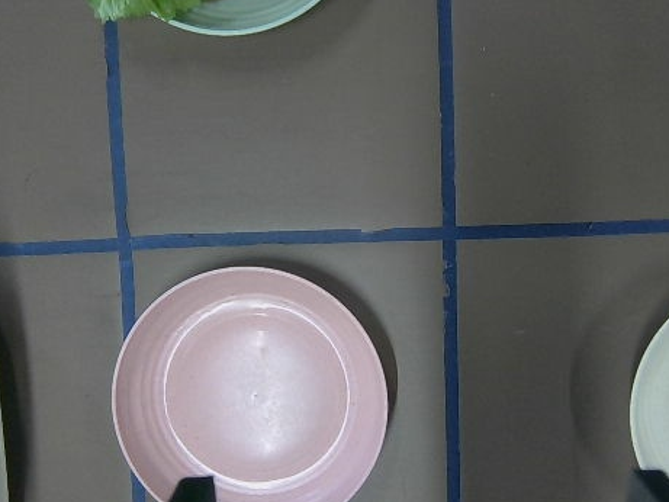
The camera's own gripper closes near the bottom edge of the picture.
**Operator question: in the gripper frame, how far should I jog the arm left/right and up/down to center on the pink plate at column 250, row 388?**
Left by 10.3 centimeters and down by 9.1 centimeters.

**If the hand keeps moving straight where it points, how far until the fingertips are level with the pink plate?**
About 34.6 centimeters.

